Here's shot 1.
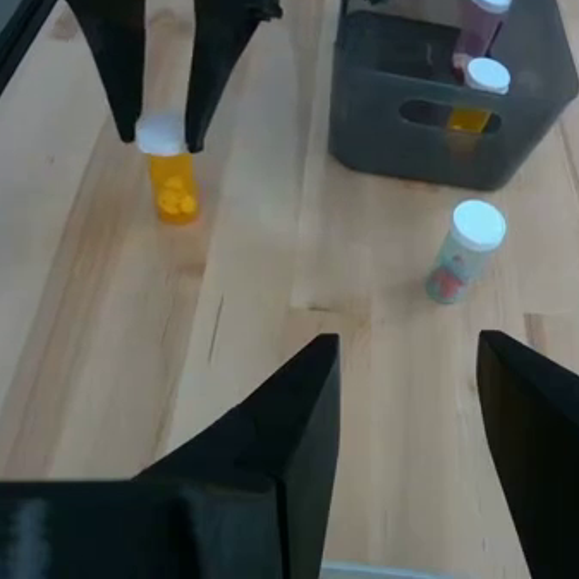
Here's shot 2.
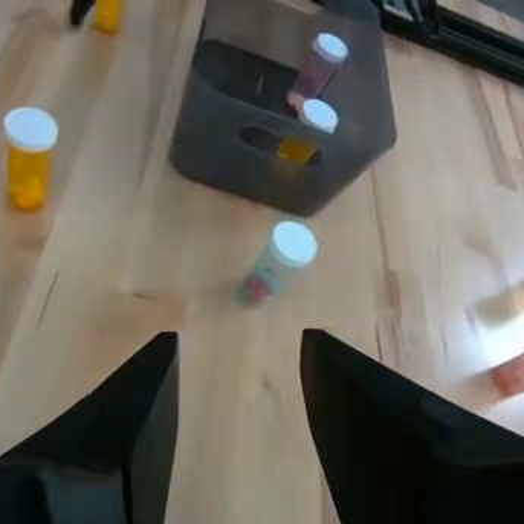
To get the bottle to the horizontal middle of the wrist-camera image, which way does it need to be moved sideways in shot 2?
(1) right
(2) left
1
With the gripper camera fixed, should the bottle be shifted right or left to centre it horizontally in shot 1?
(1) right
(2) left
1
